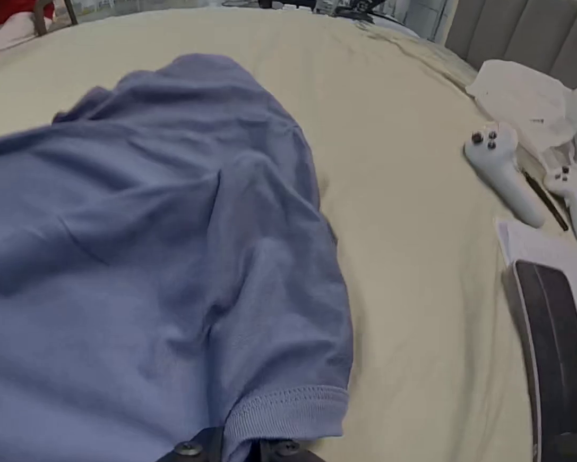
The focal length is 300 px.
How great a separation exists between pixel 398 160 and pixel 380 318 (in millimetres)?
168

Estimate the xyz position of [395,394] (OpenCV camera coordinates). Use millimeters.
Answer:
(57, 79, 132)

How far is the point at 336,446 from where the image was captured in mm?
111

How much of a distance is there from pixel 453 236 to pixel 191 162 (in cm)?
20.2

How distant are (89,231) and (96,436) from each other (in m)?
0.11

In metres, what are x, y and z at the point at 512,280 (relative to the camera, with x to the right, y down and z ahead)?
(0.179, 0.027, 0.198)

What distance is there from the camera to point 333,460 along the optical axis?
0.350ft

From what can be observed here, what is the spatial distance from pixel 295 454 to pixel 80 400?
102 millimetres

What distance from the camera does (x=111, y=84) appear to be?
31.8 cm

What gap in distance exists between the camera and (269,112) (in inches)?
10.16

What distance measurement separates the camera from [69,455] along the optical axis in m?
0.08

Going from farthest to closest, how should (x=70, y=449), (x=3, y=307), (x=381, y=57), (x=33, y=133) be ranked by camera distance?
(x=381, y=57) → (x=33, y=133) → (x=3, y=307) → (x=70, y=449)

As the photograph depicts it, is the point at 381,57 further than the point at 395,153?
Yes

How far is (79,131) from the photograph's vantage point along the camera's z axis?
221mm

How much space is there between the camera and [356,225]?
0.672ft

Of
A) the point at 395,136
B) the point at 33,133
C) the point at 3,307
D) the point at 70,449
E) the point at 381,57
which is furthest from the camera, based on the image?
the point at 381,57

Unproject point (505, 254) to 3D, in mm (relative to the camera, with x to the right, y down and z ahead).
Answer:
(187, 9, 220)

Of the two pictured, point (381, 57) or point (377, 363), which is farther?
point (381, 57)

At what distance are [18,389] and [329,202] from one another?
0.22 m

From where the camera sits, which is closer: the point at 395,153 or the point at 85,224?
the point at 85,224

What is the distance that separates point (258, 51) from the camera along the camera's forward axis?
0.42 metres

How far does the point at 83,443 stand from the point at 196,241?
119mm

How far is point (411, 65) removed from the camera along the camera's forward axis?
1.717 feet
